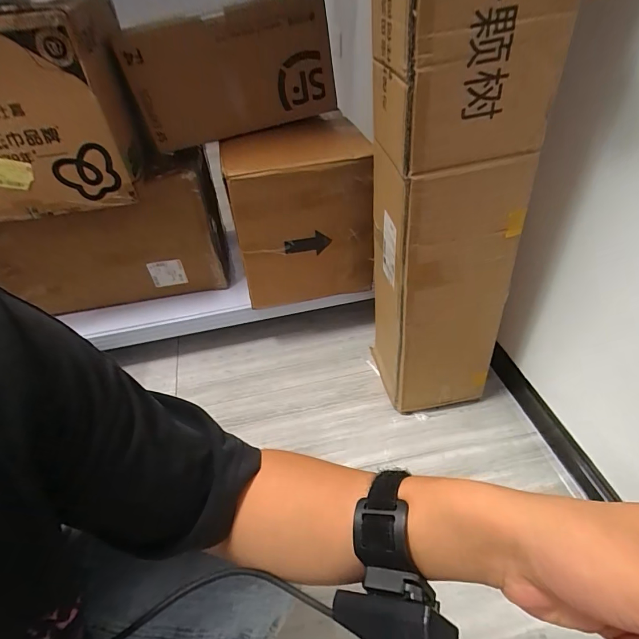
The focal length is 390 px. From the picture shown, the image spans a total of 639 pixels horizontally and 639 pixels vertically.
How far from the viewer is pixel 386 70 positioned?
546 millimetres

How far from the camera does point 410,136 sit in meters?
0.493

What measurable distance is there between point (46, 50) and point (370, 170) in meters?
0.555

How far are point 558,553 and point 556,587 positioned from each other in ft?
0.050

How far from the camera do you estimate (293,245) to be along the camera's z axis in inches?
33.38

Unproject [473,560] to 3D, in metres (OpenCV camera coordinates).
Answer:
(0.081, 0.126, 0.204)

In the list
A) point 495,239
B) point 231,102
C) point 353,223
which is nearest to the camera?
point 495,239

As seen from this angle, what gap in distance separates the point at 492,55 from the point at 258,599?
62.3 cm

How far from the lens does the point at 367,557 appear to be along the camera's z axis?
23.8 centimetres

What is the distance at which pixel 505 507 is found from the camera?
19.8 cm

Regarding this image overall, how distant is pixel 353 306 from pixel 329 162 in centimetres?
47.6

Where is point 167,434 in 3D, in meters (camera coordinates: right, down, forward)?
(-0.109, 0.082, 0.279)

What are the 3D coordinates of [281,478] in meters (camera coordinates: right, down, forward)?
(-0.028, 0.118, 0.287)

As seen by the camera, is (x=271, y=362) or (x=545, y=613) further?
(x=271, y=362)

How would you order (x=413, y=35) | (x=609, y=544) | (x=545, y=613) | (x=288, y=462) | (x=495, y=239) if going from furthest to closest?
(x=495, y=239)
(x=413, y=35)
(x=288, y=462)
(x=545, y=613)
(x=609, y=544)

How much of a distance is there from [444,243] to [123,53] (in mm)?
669

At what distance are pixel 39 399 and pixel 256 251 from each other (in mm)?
662

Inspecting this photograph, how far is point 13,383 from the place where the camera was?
203 mm

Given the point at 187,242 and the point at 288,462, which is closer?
the point at 288,462

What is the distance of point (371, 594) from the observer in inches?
9.10

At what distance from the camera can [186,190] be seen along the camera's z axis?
0.822m

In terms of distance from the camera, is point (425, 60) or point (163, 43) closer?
point (425, 60)

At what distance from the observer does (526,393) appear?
2.861ft
